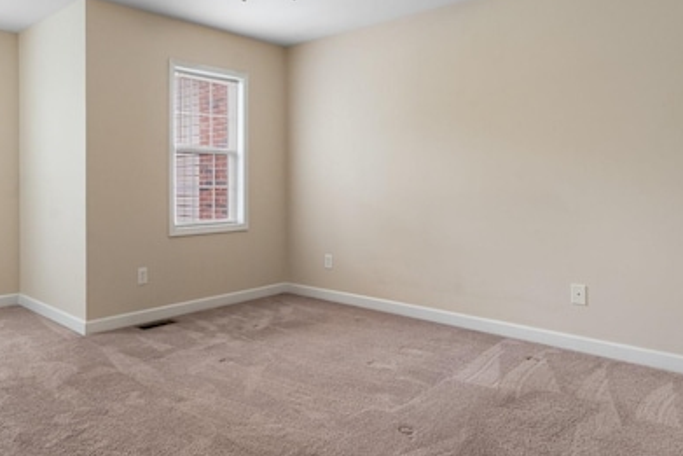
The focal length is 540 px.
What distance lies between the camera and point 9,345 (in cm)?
346

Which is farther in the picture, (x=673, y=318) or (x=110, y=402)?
(x=673, y=318)

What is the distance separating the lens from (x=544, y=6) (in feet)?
12.7

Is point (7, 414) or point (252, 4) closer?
point (7, 414)

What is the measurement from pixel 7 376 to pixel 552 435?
288 cm

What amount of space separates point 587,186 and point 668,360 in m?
1.12

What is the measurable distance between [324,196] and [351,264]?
0.70m

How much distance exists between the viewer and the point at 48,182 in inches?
161

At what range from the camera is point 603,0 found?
3.64 meters

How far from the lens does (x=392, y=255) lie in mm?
4777

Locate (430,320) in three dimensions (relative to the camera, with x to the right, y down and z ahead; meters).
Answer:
(0.68, 0.73, 4.57)

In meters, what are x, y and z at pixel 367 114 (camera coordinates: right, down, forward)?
(0.21, -1.02, 4.82)

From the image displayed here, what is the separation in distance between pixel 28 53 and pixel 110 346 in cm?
271

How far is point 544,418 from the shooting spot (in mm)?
2845

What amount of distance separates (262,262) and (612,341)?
2.88 metres

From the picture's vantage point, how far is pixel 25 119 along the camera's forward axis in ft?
14.2

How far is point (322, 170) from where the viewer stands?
204 inches

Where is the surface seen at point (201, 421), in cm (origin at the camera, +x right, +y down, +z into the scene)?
(-68, 92, 256)

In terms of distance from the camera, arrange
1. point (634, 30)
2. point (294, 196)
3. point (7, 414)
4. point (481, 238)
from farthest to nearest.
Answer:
point (294, 196), point (481, 238), point (634, 30), point (7, 414)

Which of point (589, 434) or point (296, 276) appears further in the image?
point (296, 276)

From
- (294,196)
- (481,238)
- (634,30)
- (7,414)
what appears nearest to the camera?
(7,414)

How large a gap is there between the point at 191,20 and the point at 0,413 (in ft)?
10.7

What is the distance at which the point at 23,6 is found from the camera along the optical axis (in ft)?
12.1
